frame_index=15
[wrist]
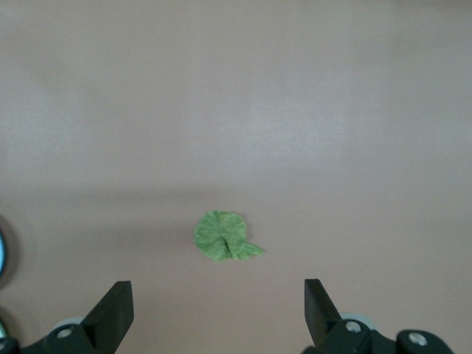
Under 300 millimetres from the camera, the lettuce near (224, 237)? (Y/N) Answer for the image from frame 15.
N
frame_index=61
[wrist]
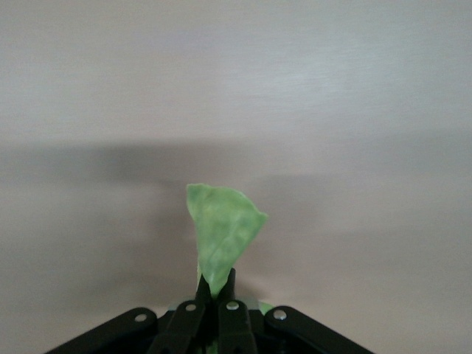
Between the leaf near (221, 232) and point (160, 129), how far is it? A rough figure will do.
101 millimetres
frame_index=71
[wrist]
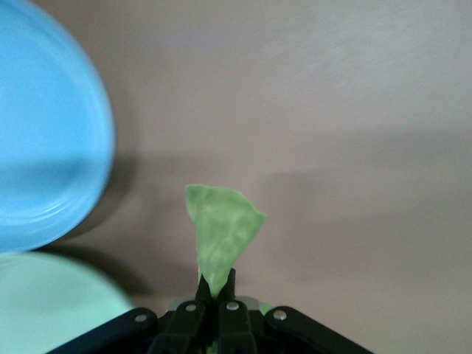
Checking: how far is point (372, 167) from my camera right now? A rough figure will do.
254 millimetres
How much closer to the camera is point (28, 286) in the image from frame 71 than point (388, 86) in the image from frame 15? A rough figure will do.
340 millimetres
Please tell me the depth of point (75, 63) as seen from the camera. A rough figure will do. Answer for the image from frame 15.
588 millimetres
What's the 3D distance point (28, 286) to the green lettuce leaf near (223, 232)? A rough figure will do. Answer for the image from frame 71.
219 millimetres
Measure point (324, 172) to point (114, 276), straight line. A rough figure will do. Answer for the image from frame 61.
187 millimetres
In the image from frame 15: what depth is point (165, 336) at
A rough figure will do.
627 millimetres
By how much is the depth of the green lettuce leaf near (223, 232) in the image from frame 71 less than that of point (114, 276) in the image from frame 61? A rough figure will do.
86 millimetres
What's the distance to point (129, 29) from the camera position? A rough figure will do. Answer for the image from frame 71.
222 millimetres
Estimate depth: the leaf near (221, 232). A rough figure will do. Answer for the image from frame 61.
145 millimetres
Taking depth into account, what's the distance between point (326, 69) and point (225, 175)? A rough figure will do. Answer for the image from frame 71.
122 millimetres
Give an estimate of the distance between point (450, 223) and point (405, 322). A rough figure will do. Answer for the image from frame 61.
93 millimetres
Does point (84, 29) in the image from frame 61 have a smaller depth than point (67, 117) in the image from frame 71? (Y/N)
Y
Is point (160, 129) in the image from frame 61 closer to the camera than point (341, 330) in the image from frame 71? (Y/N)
Y
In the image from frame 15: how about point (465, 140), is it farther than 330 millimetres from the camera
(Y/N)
Y
